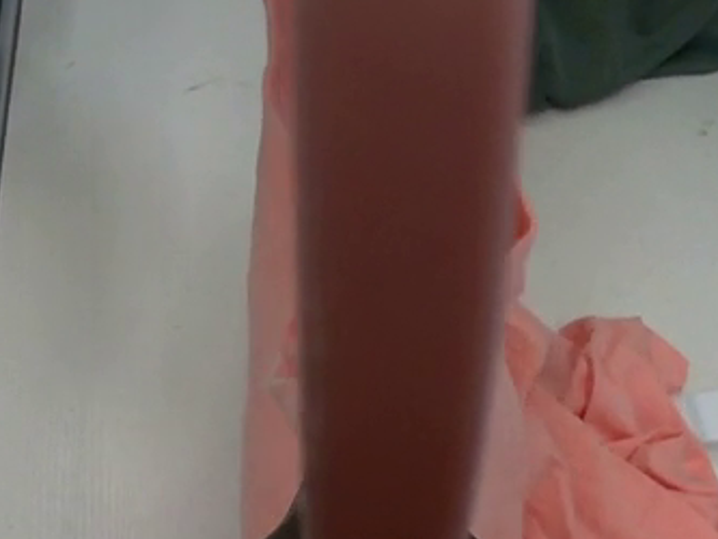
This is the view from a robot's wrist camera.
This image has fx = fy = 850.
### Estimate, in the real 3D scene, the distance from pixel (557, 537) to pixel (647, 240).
9.0in.

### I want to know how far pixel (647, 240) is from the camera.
20.9in.

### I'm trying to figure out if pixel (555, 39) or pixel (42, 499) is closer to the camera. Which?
Pixel (42, 499).

